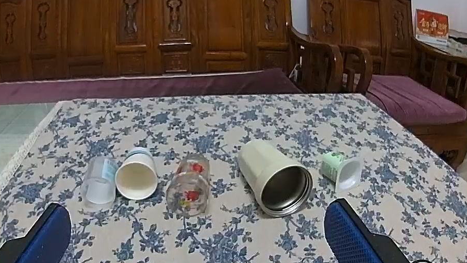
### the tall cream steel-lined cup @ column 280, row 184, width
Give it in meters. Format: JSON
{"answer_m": 0.081}

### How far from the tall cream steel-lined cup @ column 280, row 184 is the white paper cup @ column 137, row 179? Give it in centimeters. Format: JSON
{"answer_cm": 23.8}

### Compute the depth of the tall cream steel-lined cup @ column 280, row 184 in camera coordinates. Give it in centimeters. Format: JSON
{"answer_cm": 51.2}

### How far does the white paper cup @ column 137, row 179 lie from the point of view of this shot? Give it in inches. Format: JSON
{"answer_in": 19.9}

